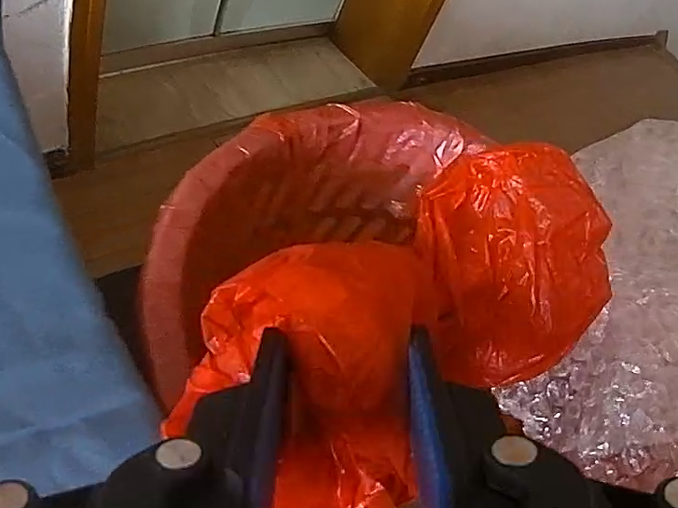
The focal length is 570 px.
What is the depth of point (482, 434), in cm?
8.2
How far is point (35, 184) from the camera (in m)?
0.212
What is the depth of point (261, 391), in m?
0.091
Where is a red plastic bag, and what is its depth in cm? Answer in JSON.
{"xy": [513, 230], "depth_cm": 14.0}
